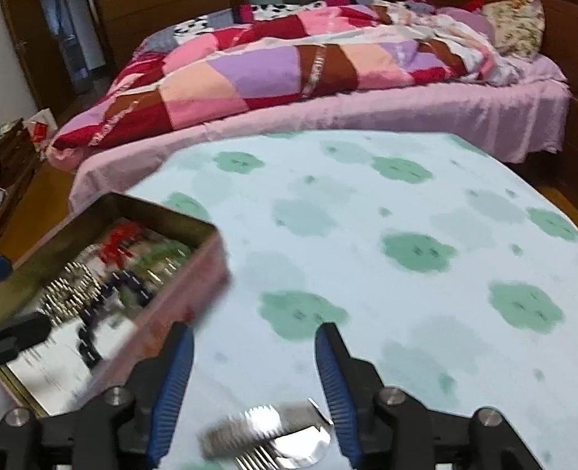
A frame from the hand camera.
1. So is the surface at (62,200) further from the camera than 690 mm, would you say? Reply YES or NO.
YES
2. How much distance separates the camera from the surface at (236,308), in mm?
approx. 258 mm
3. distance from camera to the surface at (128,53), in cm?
approx. 268.2 cm
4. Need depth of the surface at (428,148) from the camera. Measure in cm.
approx. 38.7 cm
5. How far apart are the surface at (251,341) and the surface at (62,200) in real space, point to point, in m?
approx. 1.844 m
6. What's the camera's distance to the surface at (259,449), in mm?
approx. 173 mm
